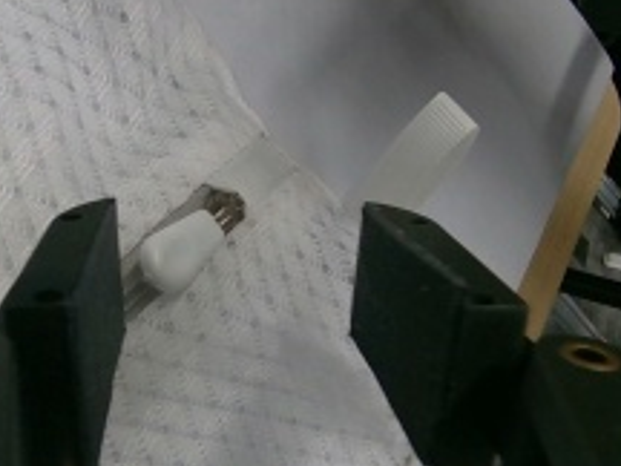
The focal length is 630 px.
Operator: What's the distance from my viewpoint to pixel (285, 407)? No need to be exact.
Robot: 5 in.
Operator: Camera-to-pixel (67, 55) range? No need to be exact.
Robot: 5 in.
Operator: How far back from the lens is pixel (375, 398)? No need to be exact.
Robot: 6 in.
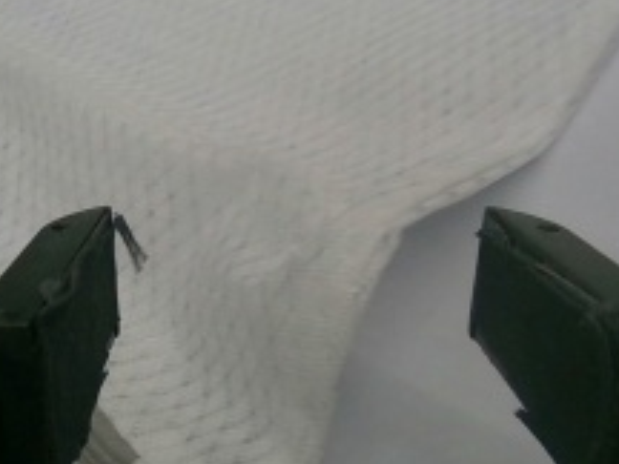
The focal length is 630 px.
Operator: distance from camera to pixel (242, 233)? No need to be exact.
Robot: 7 in.
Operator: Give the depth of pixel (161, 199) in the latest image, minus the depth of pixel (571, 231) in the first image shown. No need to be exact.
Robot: -3 in.
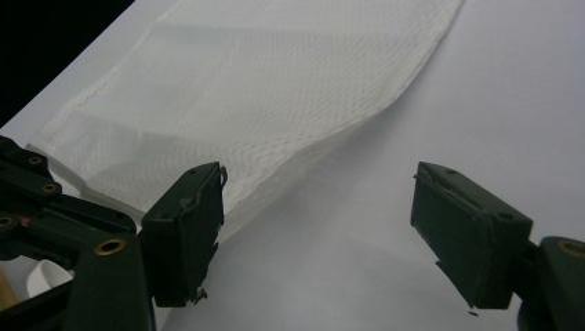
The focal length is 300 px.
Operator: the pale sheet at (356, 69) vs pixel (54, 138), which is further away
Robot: Pixel (54, 138).
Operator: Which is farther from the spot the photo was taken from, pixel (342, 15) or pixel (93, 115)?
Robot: Pixel (93, 115).
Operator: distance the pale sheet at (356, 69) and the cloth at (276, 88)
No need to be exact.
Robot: 3 in.
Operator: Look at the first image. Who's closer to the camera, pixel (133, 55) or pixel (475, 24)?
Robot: Pixel (133, 55).
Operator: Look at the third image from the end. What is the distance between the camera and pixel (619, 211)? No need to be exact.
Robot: 67 in.
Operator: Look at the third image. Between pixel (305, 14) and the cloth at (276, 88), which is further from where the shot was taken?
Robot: Pixel (305, 14).
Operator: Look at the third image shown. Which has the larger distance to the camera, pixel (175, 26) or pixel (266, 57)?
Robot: Pixel (175, 26).
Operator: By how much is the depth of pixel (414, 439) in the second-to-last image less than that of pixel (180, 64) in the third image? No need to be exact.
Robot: 7 in.
